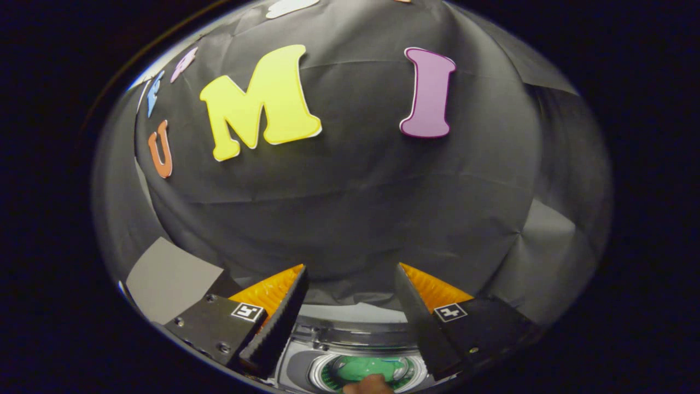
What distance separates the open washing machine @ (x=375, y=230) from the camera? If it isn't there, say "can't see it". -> can't see it
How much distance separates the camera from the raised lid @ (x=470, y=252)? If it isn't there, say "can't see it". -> can't see it
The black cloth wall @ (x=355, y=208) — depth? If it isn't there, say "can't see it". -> 49.1 centimetres.
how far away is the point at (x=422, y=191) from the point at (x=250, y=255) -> 77.9 centimetres.
